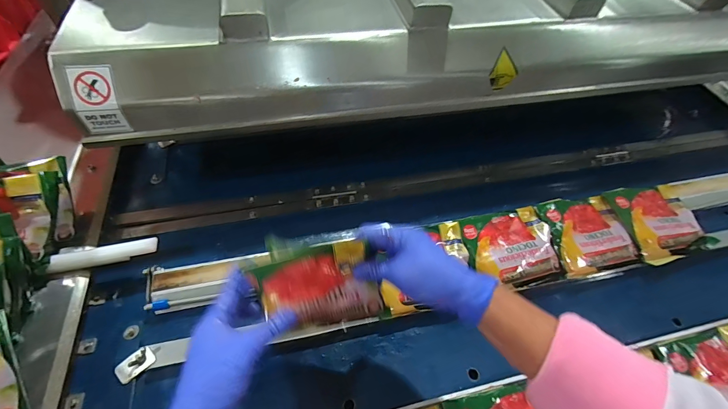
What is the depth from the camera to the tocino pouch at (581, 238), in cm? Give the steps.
Opposite edges: (558, 198), (592, 274)
True span parallel to the image plane ≈ 13.4 cm
Apparent span = √((592 - 558)² + (274 - 198)²) = 83 px
Focal length ≈ 340 px
Depth = focal length · true span / apparent span = 340 · 13.4 / 83 = 54.9 cm
